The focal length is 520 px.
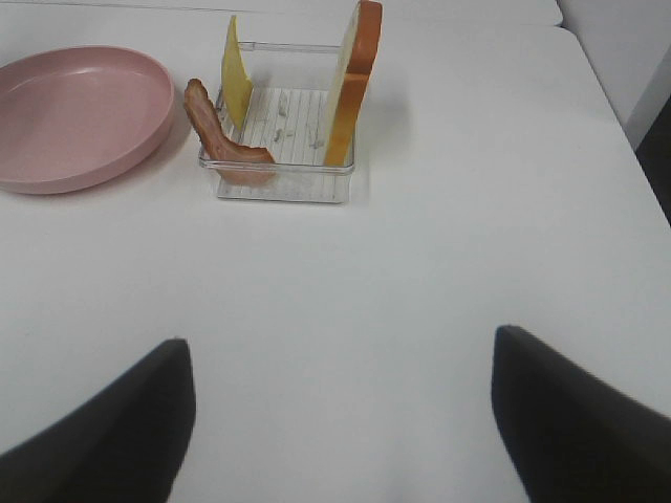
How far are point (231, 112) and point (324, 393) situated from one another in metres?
0.292

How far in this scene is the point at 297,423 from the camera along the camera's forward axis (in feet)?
1.140

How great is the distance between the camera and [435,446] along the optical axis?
13.38 inches

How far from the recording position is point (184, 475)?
32.7 cm

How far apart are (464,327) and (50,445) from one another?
351 millimetres

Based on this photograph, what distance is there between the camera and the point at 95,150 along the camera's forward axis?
507 millimetres

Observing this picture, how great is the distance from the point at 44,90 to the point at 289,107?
26.0 cm

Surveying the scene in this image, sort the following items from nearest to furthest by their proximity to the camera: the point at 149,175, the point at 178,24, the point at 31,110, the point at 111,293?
the point at 111,293 < the point at 149,175 < the point at 31,110 < the point at 178,24

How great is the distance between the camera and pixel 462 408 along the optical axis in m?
0.356

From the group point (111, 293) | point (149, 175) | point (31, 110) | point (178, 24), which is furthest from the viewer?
point (178, 24)

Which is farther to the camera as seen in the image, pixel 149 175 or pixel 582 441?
pixel 149 175

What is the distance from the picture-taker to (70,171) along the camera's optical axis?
48.9 cm

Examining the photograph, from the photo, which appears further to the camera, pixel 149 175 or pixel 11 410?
pixel 149 175

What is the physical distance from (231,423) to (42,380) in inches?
5.35

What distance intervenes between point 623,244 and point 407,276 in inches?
7.47

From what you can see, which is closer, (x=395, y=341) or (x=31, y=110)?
(x=395, y=341)

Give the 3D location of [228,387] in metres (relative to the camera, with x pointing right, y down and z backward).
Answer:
(-0.074, 0.107, -0.363)

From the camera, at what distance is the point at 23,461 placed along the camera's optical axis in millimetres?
72

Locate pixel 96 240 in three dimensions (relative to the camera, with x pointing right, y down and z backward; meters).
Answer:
(-0.201, 0.007, -0.445)

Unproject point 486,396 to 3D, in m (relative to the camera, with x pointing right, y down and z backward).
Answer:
(0.104, 0.113, -0.362)

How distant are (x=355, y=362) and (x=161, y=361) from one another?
0.286 m

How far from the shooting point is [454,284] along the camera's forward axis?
16.60 inches

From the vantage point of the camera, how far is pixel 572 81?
1.973 feet
